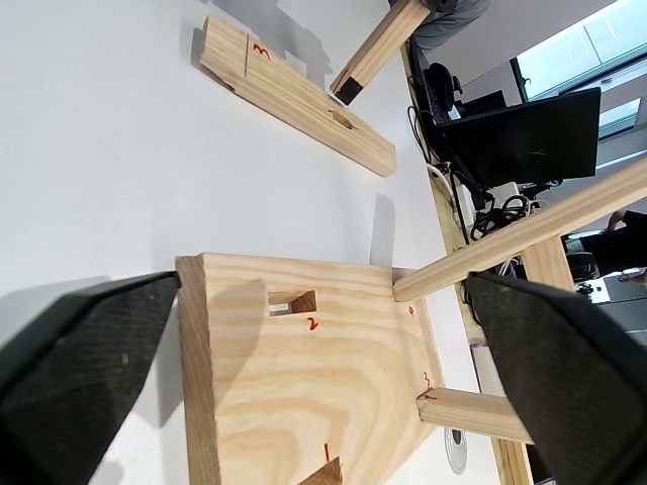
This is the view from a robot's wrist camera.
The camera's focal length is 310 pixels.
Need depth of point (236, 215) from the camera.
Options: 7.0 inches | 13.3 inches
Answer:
7.0 inches
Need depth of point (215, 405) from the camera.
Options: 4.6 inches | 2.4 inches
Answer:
4.6 inches
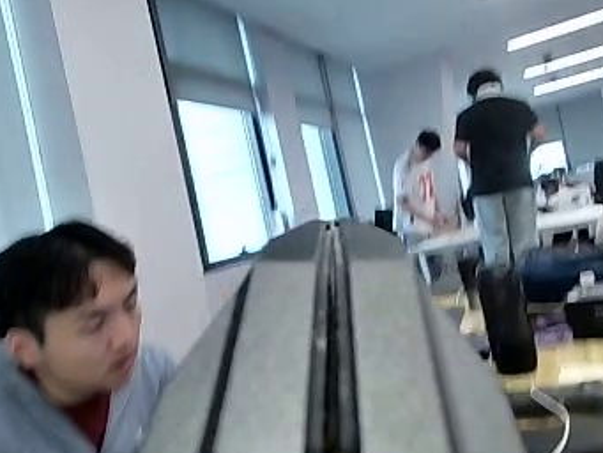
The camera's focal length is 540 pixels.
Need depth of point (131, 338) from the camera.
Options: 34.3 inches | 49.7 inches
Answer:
34.3 inches
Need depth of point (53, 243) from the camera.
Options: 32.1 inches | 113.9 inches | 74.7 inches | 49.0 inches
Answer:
32.1 inches
